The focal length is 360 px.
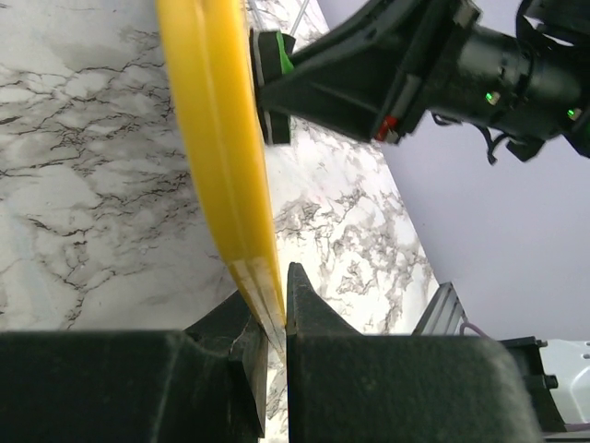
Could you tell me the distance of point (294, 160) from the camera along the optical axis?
411 millimetres

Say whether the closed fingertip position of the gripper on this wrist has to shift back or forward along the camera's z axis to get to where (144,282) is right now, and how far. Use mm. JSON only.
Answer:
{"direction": "forward", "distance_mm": 70}

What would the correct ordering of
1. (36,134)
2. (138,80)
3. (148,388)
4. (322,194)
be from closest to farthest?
(148,388)
(36,134)
(138,80)
(322,194)

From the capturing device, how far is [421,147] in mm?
658

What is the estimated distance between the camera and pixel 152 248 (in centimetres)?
23.1

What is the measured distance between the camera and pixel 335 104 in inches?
9.33

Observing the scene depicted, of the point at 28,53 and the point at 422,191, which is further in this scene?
the point at 422,191

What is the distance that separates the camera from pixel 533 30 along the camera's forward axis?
22.4cm

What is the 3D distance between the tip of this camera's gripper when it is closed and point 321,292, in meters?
0.221

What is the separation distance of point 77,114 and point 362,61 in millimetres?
178

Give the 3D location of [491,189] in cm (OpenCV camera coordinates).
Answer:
(33.4, -6.2, 61.6)

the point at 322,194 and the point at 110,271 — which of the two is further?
the point at 322,194

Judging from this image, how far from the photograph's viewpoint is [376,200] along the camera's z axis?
22.18 inches

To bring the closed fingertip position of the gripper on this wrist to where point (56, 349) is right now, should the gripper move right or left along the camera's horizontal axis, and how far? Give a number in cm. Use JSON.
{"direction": "left", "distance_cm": 1.7}

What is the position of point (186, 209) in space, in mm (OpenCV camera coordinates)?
(-81, -12, 264)

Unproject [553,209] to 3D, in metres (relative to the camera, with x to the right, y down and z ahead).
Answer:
(0.413, -0.026, 0.576)

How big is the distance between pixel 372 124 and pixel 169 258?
161 millimetres

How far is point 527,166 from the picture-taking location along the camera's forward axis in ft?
1.908

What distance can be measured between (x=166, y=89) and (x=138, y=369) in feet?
0.980

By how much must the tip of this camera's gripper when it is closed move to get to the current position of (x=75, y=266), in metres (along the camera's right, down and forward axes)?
(-0.113, 0.003, 0.042)

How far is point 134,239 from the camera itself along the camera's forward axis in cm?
22.4

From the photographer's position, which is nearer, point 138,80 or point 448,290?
point 138,80

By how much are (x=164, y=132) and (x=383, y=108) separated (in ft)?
0.529

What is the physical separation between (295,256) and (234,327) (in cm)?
26.9

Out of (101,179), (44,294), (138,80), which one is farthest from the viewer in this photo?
(138,80)

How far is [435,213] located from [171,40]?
2.255ft

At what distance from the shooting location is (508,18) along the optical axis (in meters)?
0.550
